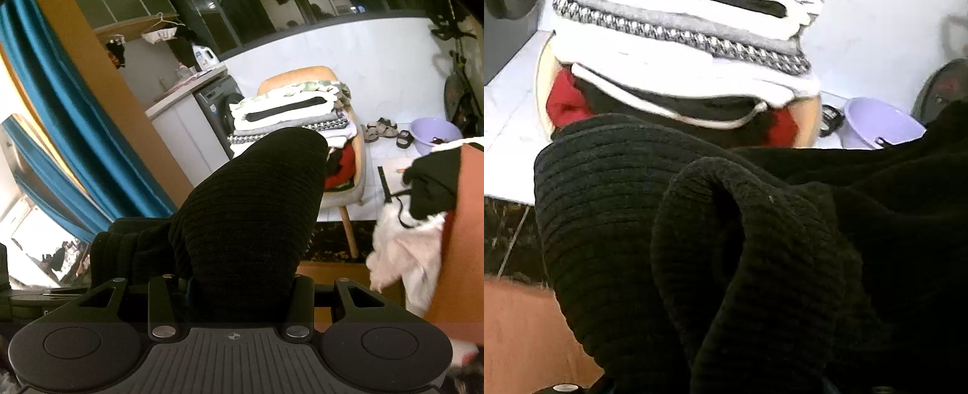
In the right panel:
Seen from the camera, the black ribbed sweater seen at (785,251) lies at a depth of 100 millimetres.
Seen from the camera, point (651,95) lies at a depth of 825 millimetres.
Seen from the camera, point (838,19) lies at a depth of 2092 millimetres.
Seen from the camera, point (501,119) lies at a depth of 1565 millimetres.
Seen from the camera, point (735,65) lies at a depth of 826 millimetres.
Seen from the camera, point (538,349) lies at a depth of 983 millimetres.
